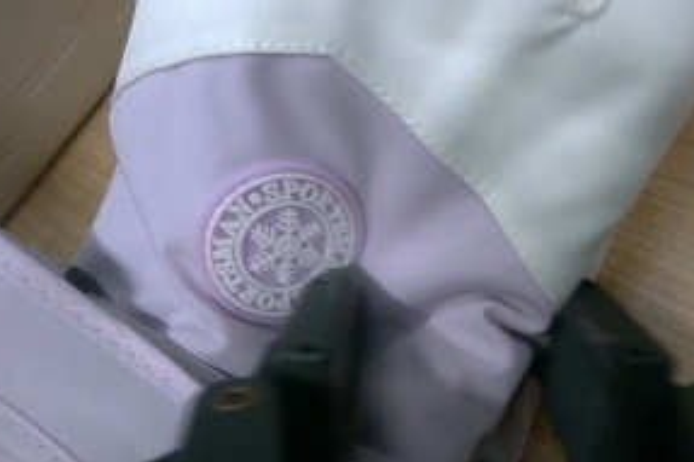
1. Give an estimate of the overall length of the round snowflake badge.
2.8 cm
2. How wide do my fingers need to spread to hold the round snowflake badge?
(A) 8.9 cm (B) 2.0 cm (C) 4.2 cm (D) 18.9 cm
B
